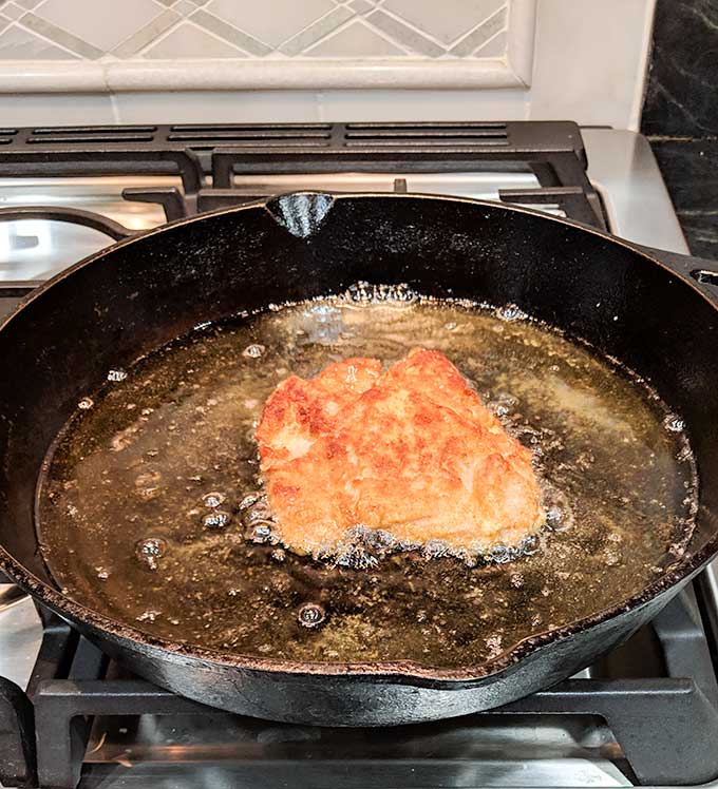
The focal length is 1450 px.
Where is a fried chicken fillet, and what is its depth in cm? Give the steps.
Pixel: (394, 458)
Edges: (257, 435), (537, 485)
Span in pixels = sqrt((537 - 257)^2 + (485 - 435)^2) = 284 px
True span: about 11.5 cm
Distance from the camera = focal length * true span / span in pixels = 1450 * 11.5 / 284 = 58.7 cm
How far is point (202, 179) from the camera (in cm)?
73.9
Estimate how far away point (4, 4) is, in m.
0.756
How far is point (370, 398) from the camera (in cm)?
60.9
